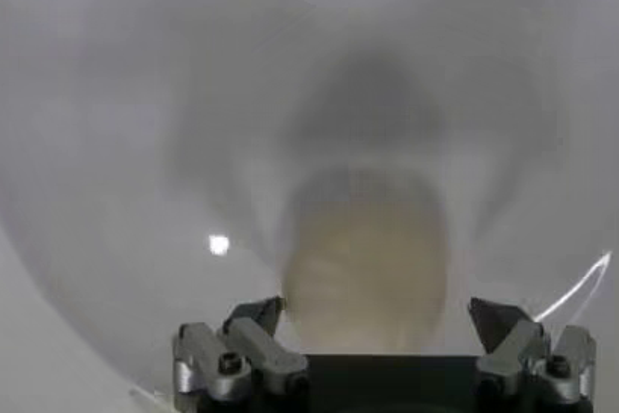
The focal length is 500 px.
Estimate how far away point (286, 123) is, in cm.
24.7
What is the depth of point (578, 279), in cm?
27.8
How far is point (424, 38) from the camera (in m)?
0.25
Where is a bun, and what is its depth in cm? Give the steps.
Pixel: (367, 262)
Edges: (285, 276), (445, 276)
Size in pixels = 445 − 285 = 160 px
Actual size ≈ 8.5 cm
Depth = focal length × actual size ÷ size in pixels = 500 × 8.5 ÷ 160 = 26.6 cm
